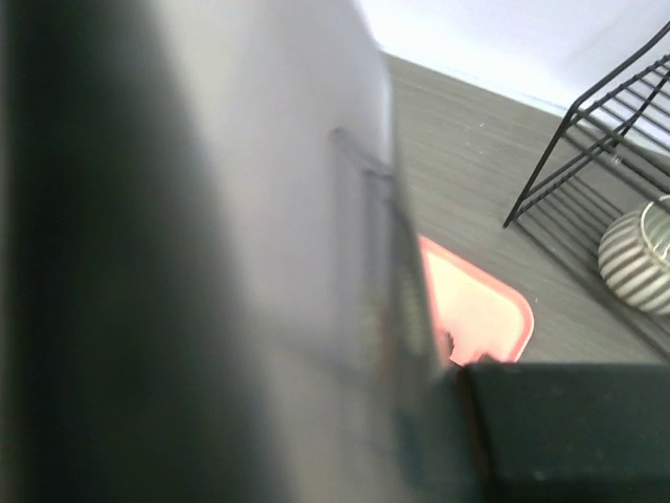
What's the depth to pixel (535,25) in inches?

19.9

Say the depth of pixel (593,342). Give it in inches.

15.2

closer to camera: pixel (487,264) or pixel (518,71)?

pixel (487,264)

Depth to pixel (432,262), please. Give it in inches.

17.0

How distant is pixel (487,264) from pixel (520,334) in inches?

3.1

What's the additional depth of pixel (444,215) compared with pixel (520,334) in inches?

2.9

